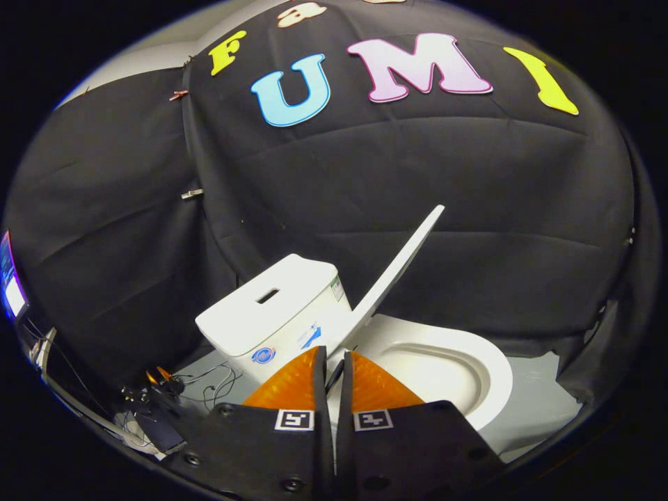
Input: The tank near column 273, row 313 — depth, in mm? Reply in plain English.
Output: Measured from the camera, the tank near column 273, row 313 is 447 millimetres away.
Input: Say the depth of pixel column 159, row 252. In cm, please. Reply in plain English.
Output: The estimated depth of pixel column 159, row 252 from the camera is 85 centimetres.
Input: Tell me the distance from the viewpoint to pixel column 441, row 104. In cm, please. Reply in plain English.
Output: Measured from the camera, pixel column 441, row 104 is 44 centimetres away.
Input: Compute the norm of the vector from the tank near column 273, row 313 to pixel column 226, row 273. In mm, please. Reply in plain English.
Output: The tank near column 273, row 313 and pixel column 226, row 273 are 882 millimetres apart.
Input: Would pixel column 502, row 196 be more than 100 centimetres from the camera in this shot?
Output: no
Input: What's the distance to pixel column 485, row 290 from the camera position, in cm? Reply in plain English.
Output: Pixel column 485, row 290 has a depth from the camera of 64 centimetres.
